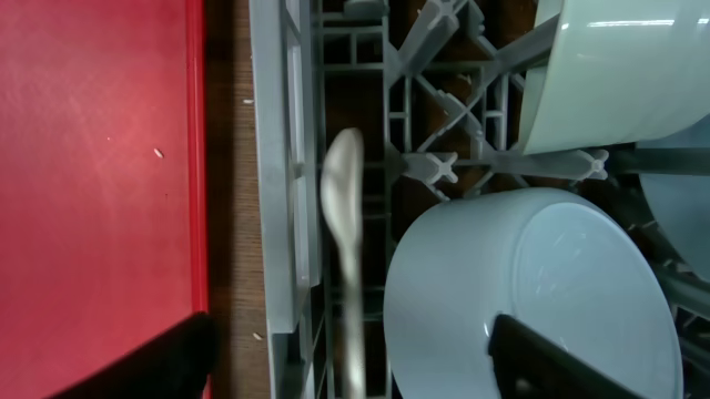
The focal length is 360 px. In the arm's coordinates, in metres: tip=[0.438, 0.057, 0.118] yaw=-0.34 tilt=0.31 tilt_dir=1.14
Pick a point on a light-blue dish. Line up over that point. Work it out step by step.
Light-blue dish: pixel (533, 299)
Spot straight below the gripper: (346, 231)
Error right in the picture ≈ 0.058 m
Error up in the picture ≈ 0.000 m
Picture right, in the arm's axes = (cos(yaw), sin(yaw)) = (cos(-0.34), sin(-0.34)) = (0.943, -0.333)
Picture up, in the arm's axes = (-sin(yaw), cos(yaw)) = (0.333, 0.943)
Move = error right × picture right + error up × picture up = 0.058 × (0.943, -0.333) + 0.000 × (0.333, 0.943) = (0.055, -0.019) m
Target = tip + move = (0.438, 0.057) + (0.055, -0.019) = (0.493, 0.038) m
Distance to move = √(0.055² + (-0.019)²) = 0.058 m
Lined up before moving (within 0.02 m)? 0.058 ≥ 0.02, so no
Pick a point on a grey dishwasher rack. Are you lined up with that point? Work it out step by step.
Grey dishwasher rack: pixel (277, 132)
Spot straight below the gripper: (346, 231)
Error right in the picture ≈ -0.023 m
Error up in the picture ≈ 0.052 m
Picture right, in the arm's axes = (cos(yaw), sin(yaw)) = (cos(-0.34), sin(-0.34)) = (0.943, -0.333)
Picture up, in the arm's axes = (-sin(yaw), cos(yaw)) = (0.333, 0.943)
Move = error right × picture right + error up × picture up = -0.023 × (0.943, -0.333) + 0.052 × (0.333, 0.943) = (-0.004, 0.057) m
Target = tip + move = (0.438, 0.057) + (-0.004, 0.057) = (0.434, 0.114) m
Distance to move = √((-0.004)² + 0.057²) = 0.057 m
Lined up (within 0.02 m)? 0.057 ≥ 0.02, so no
